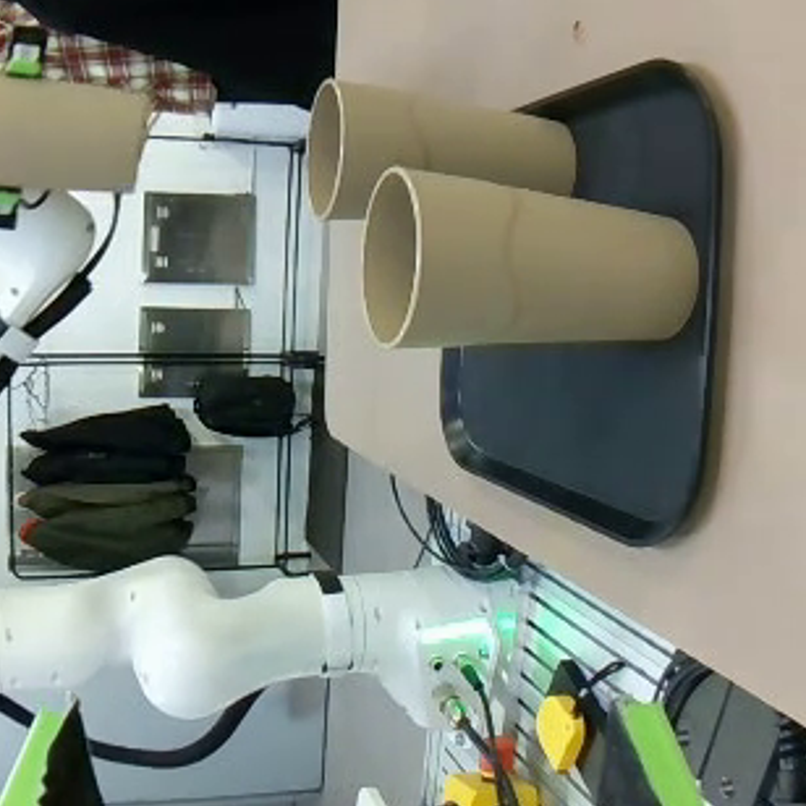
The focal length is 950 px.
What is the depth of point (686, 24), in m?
0.44
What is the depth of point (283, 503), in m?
4.48
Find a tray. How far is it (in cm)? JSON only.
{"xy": [590, 427], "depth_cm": 56.4}
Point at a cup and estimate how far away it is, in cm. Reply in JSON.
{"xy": [472, 262], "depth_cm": 40.8}
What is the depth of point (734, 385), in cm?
43.2
